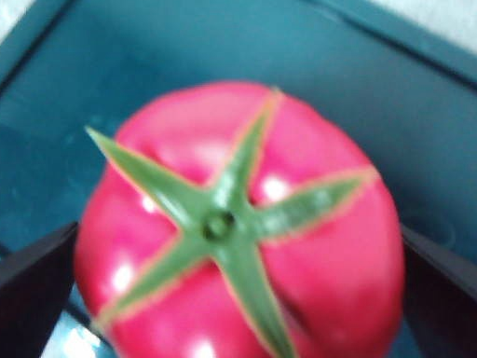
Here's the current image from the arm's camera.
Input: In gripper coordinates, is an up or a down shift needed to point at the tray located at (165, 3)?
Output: Up
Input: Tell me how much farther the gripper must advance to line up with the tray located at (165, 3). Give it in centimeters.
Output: 7.0cm
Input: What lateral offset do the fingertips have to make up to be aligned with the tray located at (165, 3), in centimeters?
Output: Left: 2.7cm
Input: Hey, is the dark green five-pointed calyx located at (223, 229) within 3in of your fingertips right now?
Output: Yes
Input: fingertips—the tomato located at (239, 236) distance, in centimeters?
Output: 4.5cm
